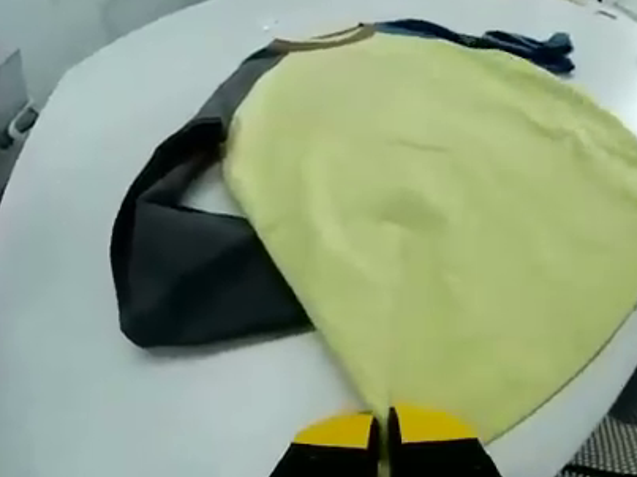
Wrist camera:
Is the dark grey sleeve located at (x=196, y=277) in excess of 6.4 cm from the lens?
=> Yes.
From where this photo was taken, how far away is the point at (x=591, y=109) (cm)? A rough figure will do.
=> Roughly 22 cm.
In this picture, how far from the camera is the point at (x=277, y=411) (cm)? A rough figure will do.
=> It's 13 cm away.
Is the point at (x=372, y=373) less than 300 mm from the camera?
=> Yes.
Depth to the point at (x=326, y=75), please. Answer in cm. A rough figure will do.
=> It's about 29 cm away.
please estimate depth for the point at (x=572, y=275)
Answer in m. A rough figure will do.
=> Somewhere near 0.14 m.
